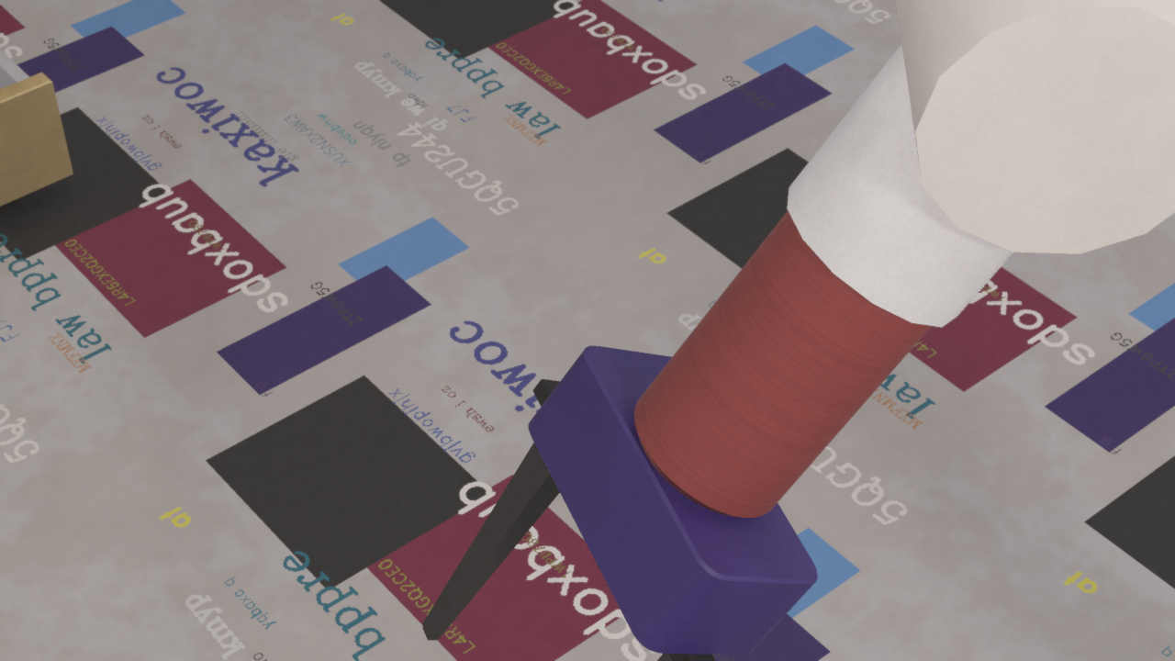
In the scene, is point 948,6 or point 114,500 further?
point 114,500

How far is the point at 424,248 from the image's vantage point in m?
1.133

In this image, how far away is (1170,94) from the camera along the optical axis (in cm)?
42.6

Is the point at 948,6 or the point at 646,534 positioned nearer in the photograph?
the point at 948,6

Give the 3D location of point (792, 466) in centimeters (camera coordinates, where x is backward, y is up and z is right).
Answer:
(-51.0, -3.6, 5.4)

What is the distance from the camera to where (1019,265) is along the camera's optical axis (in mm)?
1122

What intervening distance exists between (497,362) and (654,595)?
0.560m

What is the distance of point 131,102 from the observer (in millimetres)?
1239

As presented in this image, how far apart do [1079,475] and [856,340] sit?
1.821 feet

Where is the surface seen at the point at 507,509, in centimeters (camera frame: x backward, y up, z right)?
(-58.9, -5.4, -2.4)

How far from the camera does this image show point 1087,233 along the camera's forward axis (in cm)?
45.3

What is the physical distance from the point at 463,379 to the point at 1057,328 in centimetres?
33.1

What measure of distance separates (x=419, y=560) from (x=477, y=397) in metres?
0.116

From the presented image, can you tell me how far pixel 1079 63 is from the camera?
0.421m

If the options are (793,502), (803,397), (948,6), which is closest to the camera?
(948,6)

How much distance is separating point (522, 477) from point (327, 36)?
2.506 ft

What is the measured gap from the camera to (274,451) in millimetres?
1013

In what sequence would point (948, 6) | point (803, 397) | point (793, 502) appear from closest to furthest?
point (948, 6)
point (803, 397)
point (793, 502)

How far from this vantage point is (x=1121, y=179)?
442 millimetres

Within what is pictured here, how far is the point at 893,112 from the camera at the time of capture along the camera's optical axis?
1.513ft

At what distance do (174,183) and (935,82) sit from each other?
2.690 feet

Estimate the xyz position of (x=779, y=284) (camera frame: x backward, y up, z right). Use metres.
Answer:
(-0.487, 0.012, 0.048)
